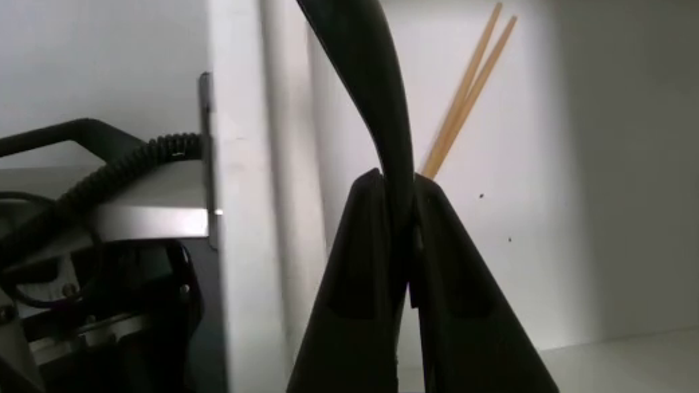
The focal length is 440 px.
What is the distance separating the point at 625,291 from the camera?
0.300 metres

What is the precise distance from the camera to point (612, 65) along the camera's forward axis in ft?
1.032

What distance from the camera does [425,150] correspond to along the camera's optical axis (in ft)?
0.991

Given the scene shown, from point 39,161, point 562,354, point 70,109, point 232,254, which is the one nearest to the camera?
point 232,254

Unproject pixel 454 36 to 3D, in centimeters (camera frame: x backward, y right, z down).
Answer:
(-31.0, 7.5, -11.4)

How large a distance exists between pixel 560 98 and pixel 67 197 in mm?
416

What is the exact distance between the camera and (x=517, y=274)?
0.298 meters

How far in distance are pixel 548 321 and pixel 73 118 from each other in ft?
2.152

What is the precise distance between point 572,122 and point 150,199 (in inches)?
14.58

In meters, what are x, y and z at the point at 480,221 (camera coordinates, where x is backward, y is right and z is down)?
(-0.299, 0.091, 0.018)

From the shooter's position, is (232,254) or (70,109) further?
(70,109)

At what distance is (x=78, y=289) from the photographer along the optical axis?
0.430m

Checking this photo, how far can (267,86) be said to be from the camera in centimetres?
15.5

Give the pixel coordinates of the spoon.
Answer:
(356, 50)

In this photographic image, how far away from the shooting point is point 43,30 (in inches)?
25.46

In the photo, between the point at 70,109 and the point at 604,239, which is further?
the point at 70,109

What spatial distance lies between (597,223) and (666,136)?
0.087 meters

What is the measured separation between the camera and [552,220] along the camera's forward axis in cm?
30.2
